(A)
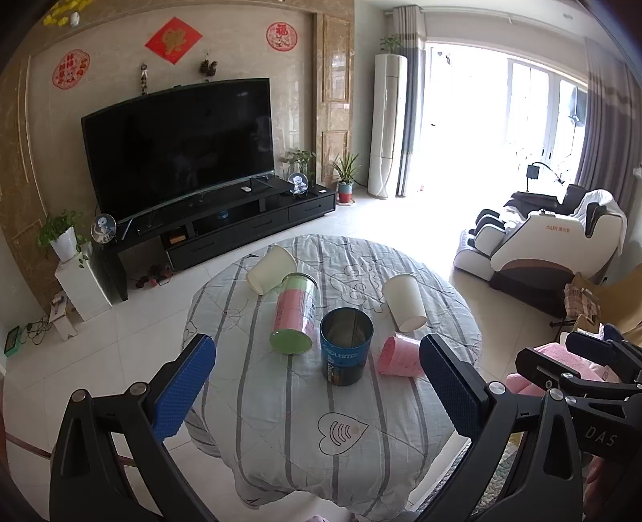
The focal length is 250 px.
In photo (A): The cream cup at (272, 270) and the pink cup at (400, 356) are 284 mm apart.
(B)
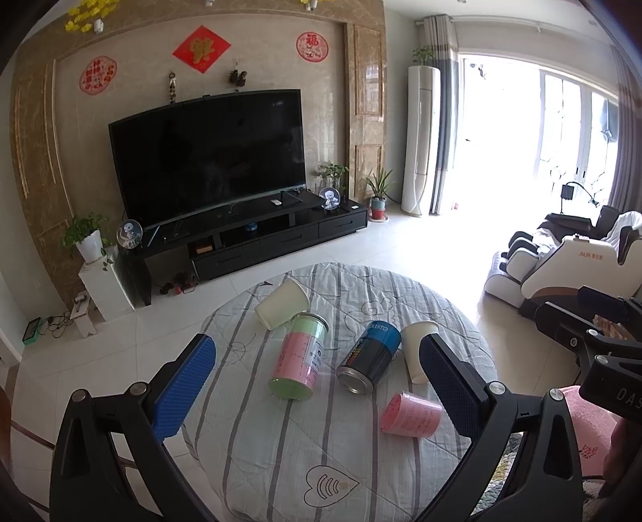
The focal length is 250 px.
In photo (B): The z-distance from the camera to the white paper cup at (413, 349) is 350 mm.
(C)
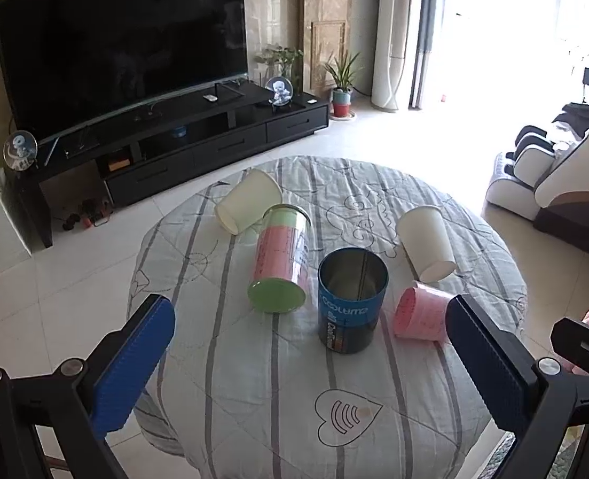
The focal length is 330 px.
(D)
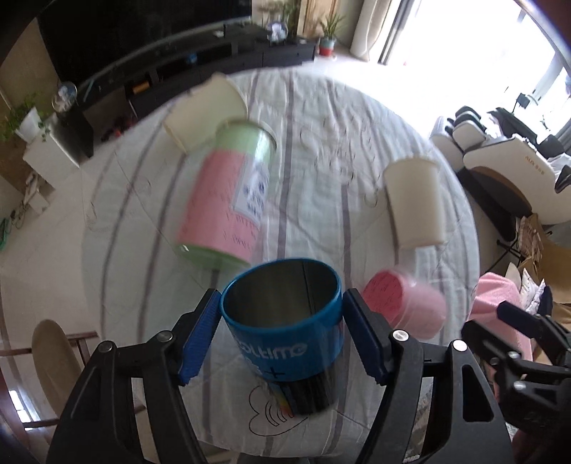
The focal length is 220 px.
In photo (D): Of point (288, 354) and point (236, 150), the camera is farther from point (236, 150).
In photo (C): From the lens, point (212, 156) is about 1833 mm away.
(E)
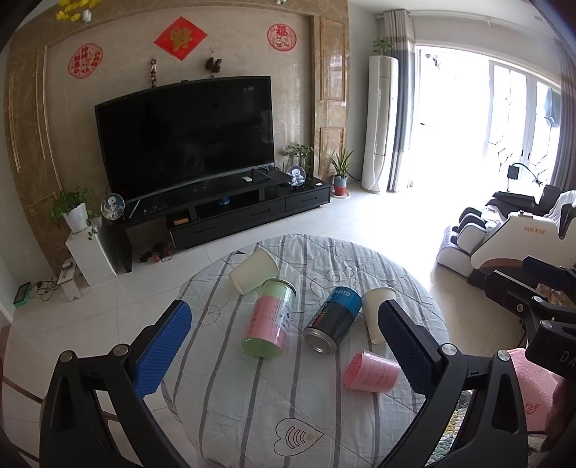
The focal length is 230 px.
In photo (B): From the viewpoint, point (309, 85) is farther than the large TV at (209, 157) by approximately 226 mm.
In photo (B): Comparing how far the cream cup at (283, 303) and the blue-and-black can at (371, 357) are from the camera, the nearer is the blue-and-black can.
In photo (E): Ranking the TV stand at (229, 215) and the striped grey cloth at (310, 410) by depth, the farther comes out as the TV stand.
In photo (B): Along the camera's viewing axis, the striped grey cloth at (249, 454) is 256 mm out.
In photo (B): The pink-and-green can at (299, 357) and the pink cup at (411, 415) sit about 176 mm from each other.
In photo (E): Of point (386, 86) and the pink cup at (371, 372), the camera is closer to the pink cup at (371, 372).
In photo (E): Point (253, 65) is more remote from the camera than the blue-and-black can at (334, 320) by 1245 mm.
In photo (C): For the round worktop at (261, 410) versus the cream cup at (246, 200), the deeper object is the cream cup.
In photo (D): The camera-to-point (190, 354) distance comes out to 70 mm.
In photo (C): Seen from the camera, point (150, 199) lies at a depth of 1723 mm.
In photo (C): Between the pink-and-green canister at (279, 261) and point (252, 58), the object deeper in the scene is point (252, 58).
